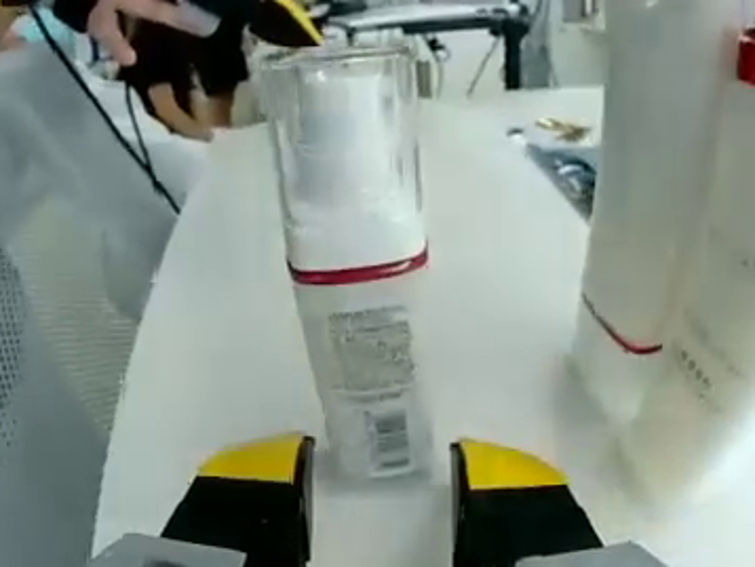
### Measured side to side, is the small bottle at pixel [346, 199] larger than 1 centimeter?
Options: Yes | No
Yes

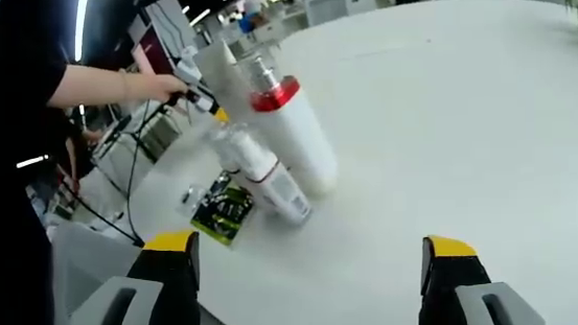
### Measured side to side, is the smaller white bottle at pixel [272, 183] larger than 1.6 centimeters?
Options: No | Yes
Yes

